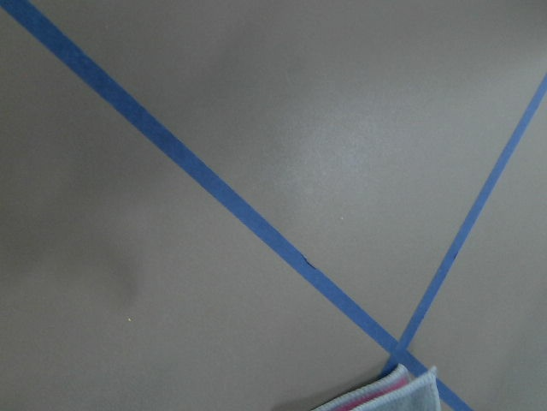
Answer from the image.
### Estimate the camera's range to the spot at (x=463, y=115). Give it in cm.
approximately 29.6 centimeters

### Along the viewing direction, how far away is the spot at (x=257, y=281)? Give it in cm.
approximately 22.6 centimeters

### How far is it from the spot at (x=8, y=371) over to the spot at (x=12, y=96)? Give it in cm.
approximately 12.1 centimeters

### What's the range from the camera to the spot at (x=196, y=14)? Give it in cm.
approximately 20.8 centimeters

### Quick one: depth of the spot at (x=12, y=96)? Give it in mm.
approximately 174 millimeters

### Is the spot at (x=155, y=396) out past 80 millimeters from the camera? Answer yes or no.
yes

